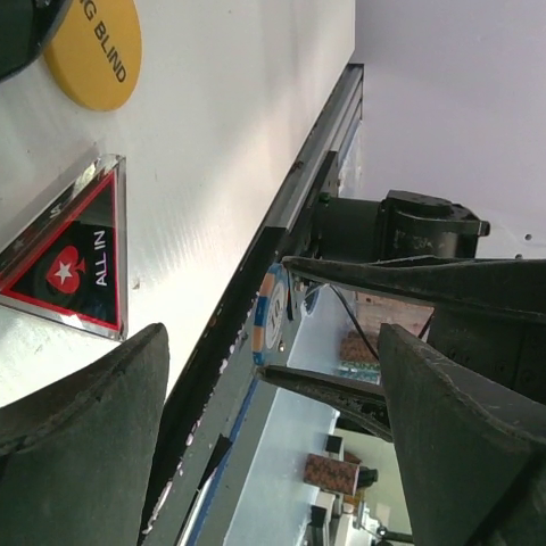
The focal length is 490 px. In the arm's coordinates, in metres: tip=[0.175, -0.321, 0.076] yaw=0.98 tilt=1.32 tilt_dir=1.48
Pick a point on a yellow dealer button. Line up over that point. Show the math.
Yellow dealer button: at (93, 51)
Spot straight below the gripper: (93, 307)
Gap right in the image ≈ 0.022 m
Gap up in the image ≈ 0.081 m
Image right, in the arm's axes = (cos(yaw), sin(yaw)) = (cos(0.98), sin(0.98)) = (0.557, 0.830)
Image up, in the arm's axes = (-sin(yaw), cos(yaw)) = (-0.830, 0.557)
Move = gap right × image right + gap up × image up = 0.022 × (0.557, 0.830) + 0.081 × (-0.830, 0.557) = (-0.055, 0.063) m
Goal = tip + move = (0.175, -0.321) + (-0.055, 0.063) = (0.120, -0.258) m
Length of the move = √((-0.055)² + 0.063²) = 0.084 m
Already lined up (within 0.02 m)? 0.084 ≥ 0.02, so no
